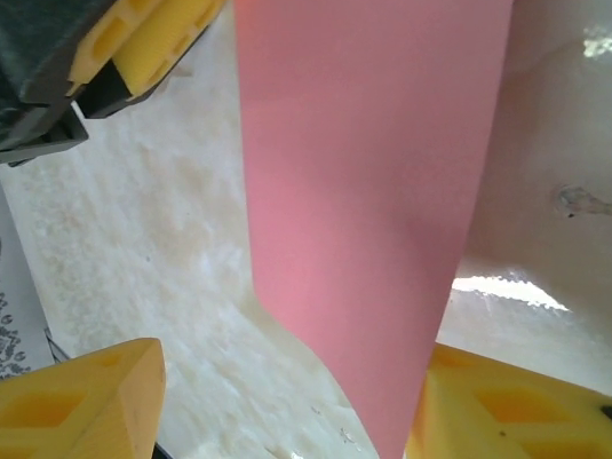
How far are the gripper fingertips from the pink sheet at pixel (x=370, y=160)?
From the fingertips, the distance to the pink sheet comes to 5.6 centimeters.
